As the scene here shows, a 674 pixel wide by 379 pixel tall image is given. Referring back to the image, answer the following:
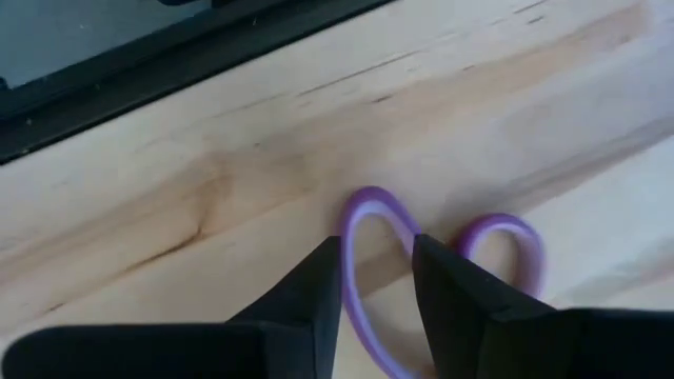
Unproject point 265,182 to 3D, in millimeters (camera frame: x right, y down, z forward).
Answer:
(-27, -3, 121)

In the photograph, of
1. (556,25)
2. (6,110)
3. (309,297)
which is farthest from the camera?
(556,25)

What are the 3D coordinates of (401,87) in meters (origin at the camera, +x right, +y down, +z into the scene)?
(0.022, -0.038, 0.126)

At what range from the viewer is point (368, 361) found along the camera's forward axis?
0.408 feet

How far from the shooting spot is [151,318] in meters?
0.12

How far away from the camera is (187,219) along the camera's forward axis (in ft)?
0.39

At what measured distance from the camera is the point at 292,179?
122 millimetres

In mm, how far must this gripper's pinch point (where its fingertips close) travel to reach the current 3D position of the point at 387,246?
17

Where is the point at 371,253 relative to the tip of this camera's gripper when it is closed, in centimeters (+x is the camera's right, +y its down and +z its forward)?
(0.0, 0.4, 1.6)

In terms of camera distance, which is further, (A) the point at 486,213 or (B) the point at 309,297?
(A) the point at 486,213

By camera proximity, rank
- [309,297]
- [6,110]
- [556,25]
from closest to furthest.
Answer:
[309,297]
[6,110]
[556,25]

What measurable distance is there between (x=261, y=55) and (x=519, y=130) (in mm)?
101

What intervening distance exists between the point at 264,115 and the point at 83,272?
8.1 cm

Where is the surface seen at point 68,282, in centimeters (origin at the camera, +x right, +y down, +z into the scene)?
(-9.1, 3.1, 11.3)

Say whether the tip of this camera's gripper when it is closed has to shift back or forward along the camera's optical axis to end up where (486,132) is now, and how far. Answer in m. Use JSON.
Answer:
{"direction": "forward", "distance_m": 0.021}

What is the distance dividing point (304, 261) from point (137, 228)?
68 millimetres

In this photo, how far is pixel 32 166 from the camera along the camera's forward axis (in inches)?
4.40

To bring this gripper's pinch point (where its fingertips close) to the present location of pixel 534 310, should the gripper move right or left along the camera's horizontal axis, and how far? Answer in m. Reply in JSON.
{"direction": "right", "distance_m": 0.023}

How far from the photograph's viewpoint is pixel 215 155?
119 mm

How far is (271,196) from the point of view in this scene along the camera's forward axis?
121mm

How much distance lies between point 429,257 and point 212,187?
0.251 feet

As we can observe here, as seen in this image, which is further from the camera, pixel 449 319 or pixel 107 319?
pixel 107 319

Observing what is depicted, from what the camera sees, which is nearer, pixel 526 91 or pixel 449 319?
pixel 449 319

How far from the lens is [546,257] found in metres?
0.13

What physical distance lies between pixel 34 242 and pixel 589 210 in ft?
0.66

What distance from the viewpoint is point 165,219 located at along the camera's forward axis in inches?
4.59

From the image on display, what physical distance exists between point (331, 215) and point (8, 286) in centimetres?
10.8
